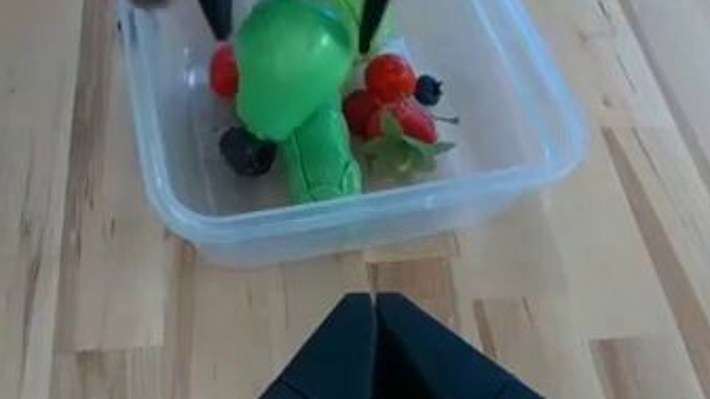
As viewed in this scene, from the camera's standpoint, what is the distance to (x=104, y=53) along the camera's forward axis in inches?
13.80

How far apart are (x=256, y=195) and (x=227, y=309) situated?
0.06 m

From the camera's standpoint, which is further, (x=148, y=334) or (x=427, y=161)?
(x=427, y=161)

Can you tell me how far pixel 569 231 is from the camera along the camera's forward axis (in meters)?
0.33

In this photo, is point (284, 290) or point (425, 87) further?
point (425, 87)

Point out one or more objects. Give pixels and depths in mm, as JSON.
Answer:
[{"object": "big green ball", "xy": [292, 55], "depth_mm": 291}]

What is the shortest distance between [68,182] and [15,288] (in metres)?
0.06

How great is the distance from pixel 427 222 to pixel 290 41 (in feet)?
0.32

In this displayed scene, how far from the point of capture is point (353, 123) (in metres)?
0.33

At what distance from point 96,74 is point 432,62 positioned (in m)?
0.17

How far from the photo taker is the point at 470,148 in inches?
13.57

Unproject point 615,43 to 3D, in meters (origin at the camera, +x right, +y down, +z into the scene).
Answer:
(0.150, -0.091, 0.407)

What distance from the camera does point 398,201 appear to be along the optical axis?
0.26 meters

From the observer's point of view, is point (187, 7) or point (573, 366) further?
point (187, 7)

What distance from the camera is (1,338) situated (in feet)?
0.88

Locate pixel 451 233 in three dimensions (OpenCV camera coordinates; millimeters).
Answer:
(44, 16, 323)

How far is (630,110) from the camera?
380mm

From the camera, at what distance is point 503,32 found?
31.1 cm
